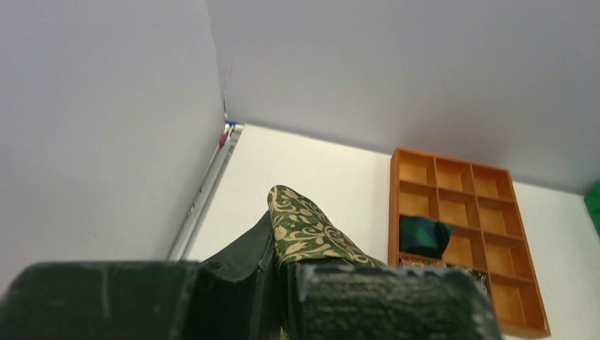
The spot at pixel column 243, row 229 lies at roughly 62.3 centimeters from the camera.
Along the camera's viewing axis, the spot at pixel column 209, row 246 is 59.8 centimeters out.
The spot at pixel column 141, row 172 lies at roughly 46.0 centimeters from the camera.
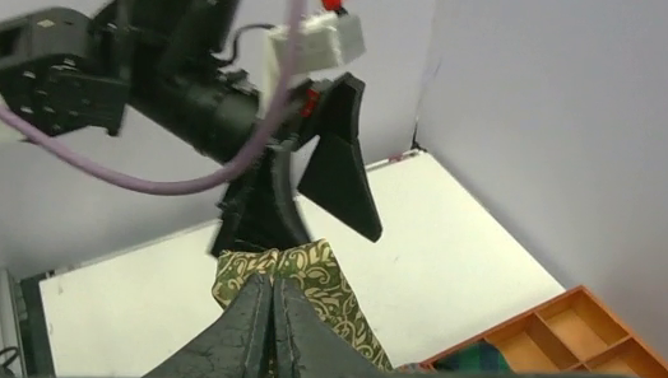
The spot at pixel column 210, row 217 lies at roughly 95.2 centimeters from the camera.
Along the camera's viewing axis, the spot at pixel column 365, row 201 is 43.3 centimeters out.
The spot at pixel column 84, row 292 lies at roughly 78.6 centimeters from the camera.
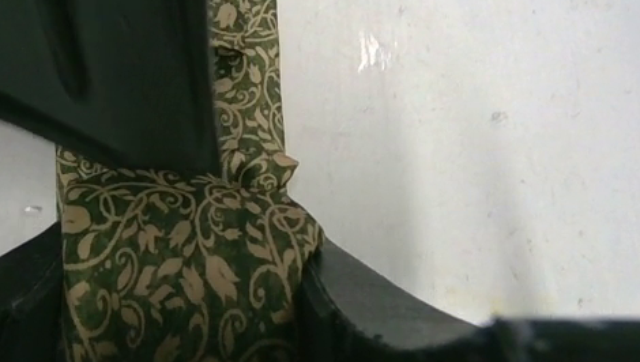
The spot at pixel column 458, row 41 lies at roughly 18.3 centimeters from the camera.
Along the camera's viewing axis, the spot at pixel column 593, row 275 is 17.1 centimeters out.
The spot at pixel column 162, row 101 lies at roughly 9.5 centimeters from the camera.
